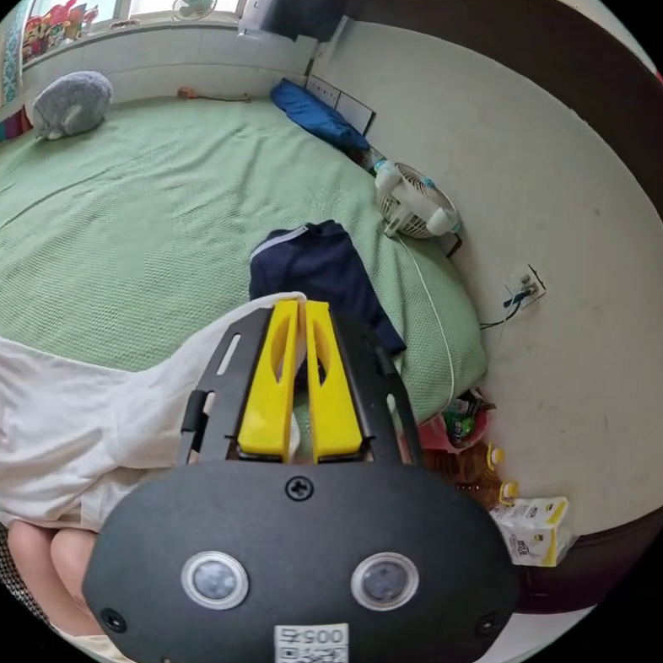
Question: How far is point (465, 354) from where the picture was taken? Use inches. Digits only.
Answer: 19.2

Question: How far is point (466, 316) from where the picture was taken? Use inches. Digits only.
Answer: 21.1

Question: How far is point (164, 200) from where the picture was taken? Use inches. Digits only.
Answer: 13.8

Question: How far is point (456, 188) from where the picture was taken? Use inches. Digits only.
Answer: 23.0

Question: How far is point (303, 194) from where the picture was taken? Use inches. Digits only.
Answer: 19.9

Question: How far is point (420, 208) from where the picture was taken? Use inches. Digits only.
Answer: 18.5

